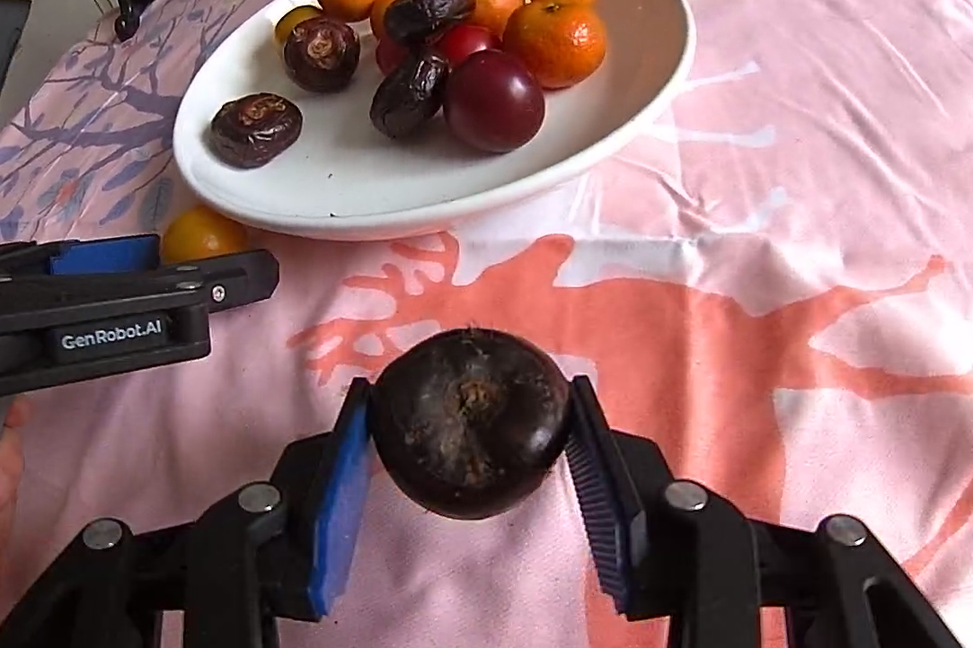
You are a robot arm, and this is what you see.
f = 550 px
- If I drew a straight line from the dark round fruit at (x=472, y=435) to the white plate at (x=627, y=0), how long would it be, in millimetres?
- 239 millimetres or so.
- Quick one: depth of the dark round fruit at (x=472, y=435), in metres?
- Its depth is about 0.103 metres.
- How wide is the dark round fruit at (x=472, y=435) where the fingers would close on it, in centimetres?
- Roughly 4.1 centimetres.
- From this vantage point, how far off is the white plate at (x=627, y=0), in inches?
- Estimated at 10.1 inches.
